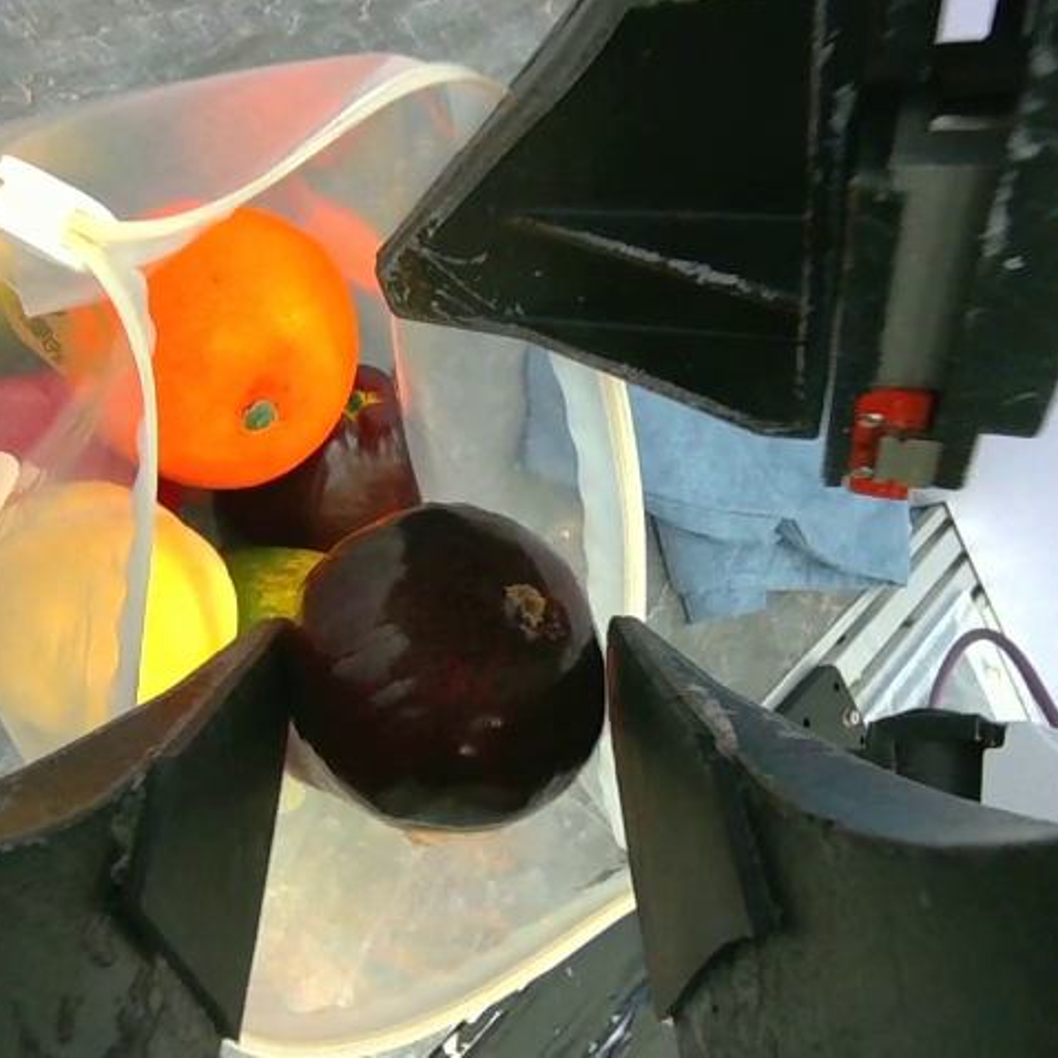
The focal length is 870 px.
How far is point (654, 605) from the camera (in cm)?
48.2
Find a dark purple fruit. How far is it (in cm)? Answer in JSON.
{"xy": [450, 665], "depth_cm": 12.5}
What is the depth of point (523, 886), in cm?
40.4
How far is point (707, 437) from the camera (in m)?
0.461
